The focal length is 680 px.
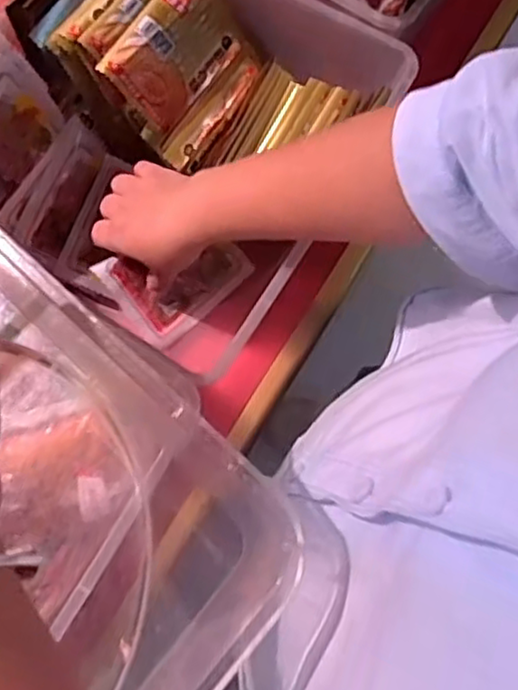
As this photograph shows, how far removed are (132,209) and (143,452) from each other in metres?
0.176

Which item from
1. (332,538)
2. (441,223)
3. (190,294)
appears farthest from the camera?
(190,294)

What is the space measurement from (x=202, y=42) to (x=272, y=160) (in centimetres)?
19.9

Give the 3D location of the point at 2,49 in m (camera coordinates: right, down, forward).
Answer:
(-0.186, -0.214, 0.453)

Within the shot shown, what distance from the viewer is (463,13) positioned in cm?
76.1

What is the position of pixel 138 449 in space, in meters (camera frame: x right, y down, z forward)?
(-0.070, 0.056, 0.408)

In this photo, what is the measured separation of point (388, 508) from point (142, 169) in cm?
34.3

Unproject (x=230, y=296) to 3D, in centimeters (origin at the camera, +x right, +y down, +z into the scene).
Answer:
(-2.5, -4.4, 57.4)

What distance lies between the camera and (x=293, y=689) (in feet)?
0.938

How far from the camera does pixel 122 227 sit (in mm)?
485

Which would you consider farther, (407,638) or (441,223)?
(441,223)

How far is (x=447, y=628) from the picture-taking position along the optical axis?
214 mm

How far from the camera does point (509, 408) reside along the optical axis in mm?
236

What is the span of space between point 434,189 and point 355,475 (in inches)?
5.36

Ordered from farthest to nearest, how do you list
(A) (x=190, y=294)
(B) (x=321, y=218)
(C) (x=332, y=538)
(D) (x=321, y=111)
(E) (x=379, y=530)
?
1. (A) (x=190, y=294)
2. (D) (x=321, y=111)
3. (B) (x=321, y=218)
4. (C) (x=332, y=538)
5. (E) (x=379, y=530)

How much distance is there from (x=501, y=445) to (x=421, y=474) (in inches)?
1.33

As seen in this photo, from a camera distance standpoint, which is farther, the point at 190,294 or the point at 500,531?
the point at 190,294

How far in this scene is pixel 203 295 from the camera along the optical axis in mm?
565

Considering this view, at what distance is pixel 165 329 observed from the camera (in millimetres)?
557

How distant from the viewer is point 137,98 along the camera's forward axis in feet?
1.611

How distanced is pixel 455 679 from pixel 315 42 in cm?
44.8

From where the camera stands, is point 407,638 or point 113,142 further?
point 113,142

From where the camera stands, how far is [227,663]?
25.6cm
